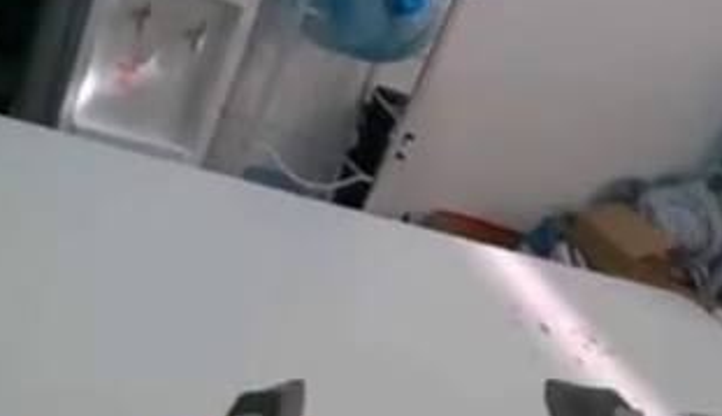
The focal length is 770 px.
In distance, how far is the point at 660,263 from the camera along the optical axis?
2.309 metres

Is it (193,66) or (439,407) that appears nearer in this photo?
(439,407)

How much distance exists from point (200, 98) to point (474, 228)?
3.635 ft

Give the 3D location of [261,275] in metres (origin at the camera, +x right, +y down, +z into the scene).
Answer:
(-0.067, 0.046, 0.523)

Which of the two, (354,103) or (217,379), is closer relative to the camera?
(217,379)

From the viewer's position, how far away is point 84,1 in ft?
4.813

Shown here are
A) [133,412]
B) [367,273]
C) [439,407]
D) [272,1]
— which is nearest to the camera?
[133,412]

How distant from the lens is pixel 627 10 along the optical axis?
2255 millimetres

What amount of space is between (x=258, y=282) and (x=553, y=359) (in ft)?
0.807

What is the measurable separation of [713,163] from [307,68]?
155.7 cm

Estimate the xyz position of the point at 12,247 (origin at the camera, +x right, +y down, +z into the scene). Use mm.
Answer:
(-194, 22, 435)

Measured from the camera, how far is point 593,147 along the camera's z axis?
8.073 feet

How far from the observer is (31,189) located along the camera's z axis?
0.500 m

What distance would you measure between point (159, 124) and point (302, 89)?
51.1 centimetres

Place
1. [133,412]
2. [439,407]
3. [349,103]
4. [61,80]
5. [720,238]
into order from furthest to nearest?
1. [720,238]
2. [349,103]
3. [61,80]
4. [439,407]
5. [133,412]

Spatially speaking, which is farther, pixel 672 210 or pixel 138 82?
pixel 672 210

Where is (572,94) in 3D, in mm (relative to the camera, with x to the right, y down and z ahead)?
(656, -351, 2337)

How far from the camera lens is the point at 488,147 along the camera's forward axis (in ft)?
7.659

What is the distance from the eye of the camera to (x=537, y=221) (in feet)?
8.336

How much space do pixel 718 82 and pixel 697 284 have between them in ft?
2.233

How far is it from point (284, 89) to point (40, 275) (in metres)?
1.626

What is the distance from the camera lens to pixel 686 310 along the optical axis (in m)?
0.863

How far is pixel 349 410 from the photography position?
42.4 centimetres
